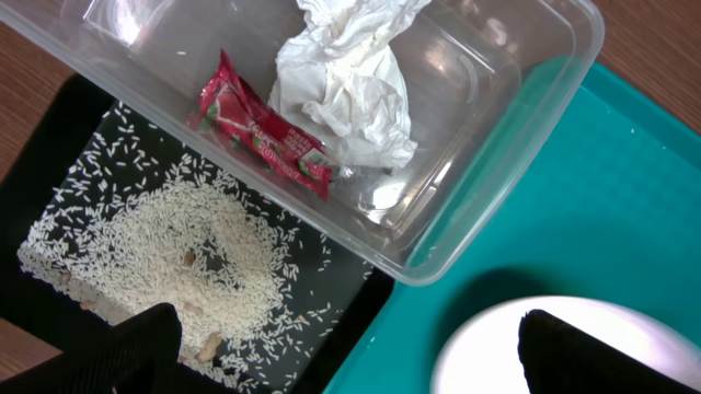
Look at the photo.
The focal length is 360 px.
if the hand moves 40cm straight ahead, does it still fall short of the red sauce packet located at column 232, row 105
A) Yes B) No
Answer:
B)
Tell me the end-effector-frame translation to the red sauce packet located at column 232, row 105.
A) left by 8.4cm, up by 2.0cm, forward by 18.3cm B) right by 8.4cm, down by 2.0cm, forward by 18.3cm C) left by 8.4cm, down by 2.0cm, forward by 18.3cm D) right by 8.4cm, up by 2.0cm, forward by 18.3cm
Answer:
A)
